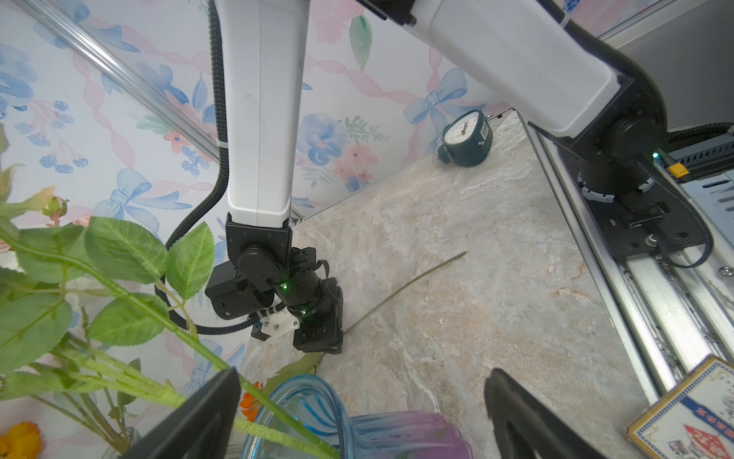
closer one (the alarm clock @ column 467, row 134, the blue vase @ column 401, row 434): blue vase
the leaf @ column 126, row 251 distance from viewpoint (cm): 17.6
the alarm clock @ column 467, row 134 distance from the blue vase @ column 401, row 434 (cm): 44.7
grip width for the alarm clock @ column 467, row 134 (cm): 9.0
